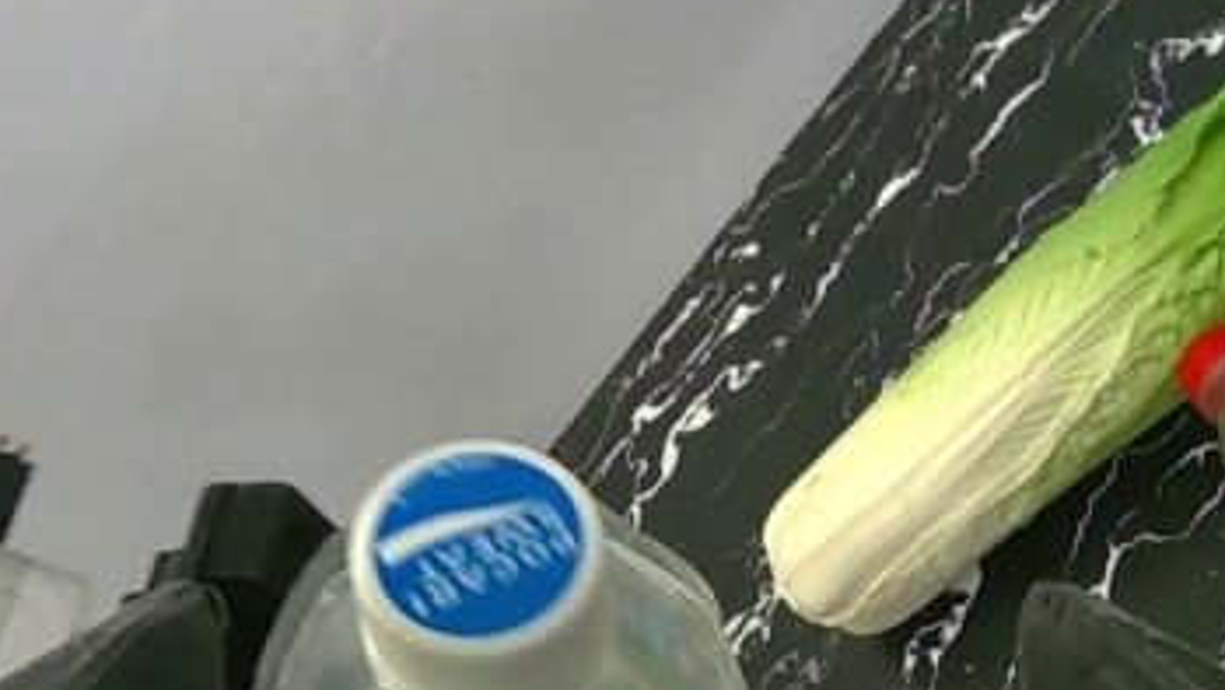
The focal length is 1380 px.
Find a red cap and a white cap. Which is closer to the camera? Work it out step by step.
Red cap: at (1216, 345), depth ~ 46.5 cm
White cap: at (477, 544), depth ~ 15.8 cm
Comparison: 15.8 < 46.5
Closer: white cap
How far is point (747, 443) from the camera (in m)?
0.70
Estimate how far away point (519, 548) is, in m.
0.16
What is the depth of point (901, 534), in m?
0.51
